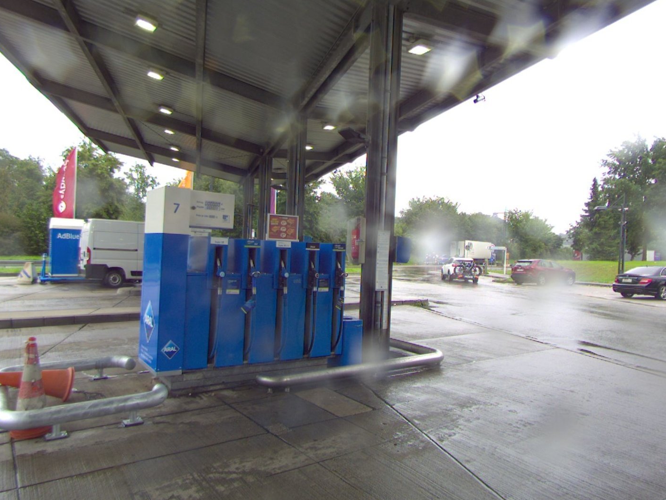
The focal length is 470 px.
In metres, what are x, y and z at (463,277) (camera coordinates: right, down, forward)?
(8.03, 1.64, 29.72)

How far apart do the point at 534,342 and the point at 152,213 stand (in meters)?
6.44

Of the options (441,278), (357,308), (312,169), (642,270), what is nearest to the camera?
(357,308)

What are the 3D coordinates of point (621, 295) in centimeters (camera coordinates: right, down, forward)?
(1203, 184, 2058)

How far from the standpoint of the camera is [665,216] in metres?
56.1

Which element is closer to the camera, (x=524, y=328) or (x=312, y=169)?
(x=524, y=328)

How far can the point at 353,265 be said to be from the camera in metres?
6.26

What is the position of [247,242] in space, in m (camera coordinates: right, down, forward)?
(-0.93, -0.08, 5.04)

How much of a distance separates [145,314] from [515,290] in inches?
1185

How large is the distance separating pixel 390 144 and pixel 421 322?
4259 millimetres

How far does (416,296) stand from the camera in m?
14.1

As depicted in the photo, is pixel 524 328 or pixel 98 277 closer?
pixel 524 328

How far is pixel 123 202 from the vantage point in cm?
4243

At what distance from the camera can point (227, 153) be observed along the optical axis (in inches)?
806

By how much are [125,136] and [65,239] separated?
16.3 feet

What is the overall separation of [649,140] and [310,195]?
116 feet

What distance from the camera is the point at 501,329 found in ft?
29.8

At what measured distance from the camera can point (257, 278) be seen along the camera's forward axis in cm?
514

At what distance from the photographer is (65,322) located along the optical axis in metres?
8.25

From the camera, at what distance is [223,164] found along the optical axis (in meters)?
22.5

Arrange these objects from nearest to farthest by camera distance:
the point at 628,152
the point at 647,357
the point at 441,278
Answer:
the point at 647,357 < the point at 441,278 < the point at 628,152

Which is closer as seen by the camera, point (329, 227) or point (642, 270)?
point (642, 270)

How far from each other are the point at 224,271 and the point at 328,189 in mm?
61655
